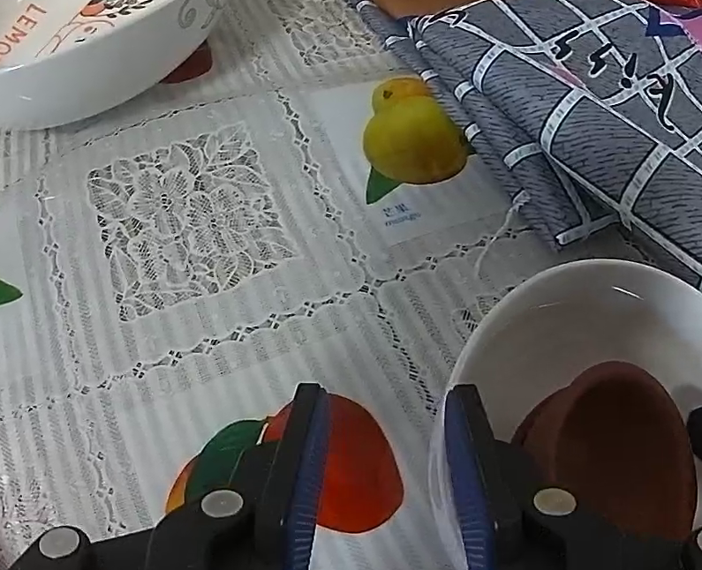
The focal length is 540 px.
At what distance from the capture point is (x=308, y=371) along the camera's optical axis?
0.197m

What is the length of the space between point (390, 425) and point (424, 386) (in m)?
0.020

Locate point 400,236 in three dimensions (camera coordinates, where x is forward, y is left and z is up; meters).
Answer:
(0.227, -0.021, 0.020)

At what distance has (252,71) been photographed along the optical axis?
27.5cm

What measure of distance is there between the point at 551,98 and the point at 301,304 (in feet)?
0.428

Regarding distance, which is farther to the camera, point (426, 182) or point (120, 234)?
point (426, 182)

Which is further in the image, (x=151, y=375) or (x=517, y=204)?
(x=517, y=204)

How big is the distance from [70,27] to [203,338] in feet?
0.729

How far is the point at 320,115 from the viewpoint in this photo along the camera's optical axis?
25.3cm

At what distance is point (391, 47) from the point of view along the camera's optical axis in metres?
0.285

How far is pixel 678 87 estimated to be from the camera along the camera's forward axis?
0.253 m

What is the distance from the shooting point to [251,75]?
0.273 m

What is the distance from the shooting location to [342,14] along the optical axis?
30.4cm

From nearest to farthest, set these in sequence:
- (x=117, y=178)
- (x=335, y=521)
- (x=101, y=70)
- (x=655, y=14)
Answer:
(x=335, y=521) → (x=101, y=70) → (x=117, y=178) → (x=655, y=14)

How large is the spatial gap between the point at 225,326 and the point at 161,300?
29mm

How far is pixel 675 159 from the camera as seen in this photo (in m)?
0.177

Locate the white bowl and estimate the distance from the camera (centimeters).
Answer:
(607, 303), 16.2 centimeters

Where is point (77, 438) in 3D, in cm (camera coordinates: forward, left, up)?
(17.6, 10.1, -5.7)
